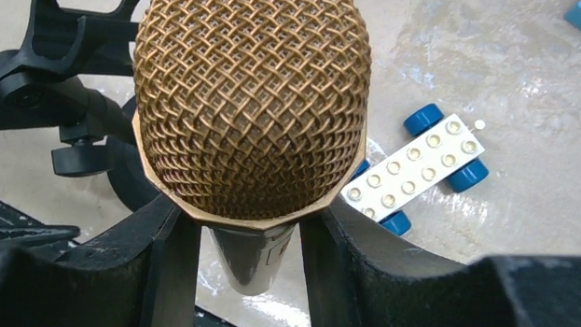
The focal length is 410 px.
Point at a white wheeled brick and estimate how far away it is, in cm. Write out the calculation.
Position in the image: (418, 171)
Opposite edges: (398, 149), (425, 190)
Size in pixels = √((425 − 398)² + (190 − 149)²) = 49 px
Real size ≈ 3.1 cm
Depth = focal length × real size / size in pixels = 410 × 3.1 / 49 = 25.9 cm
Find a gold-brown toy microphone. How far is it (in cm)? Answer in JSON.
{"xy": [253, 87], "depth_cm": 7.0}
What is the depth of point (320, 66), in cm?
7.2
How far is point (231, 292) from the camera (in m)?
0.30
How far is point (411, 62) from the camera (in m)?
0.32
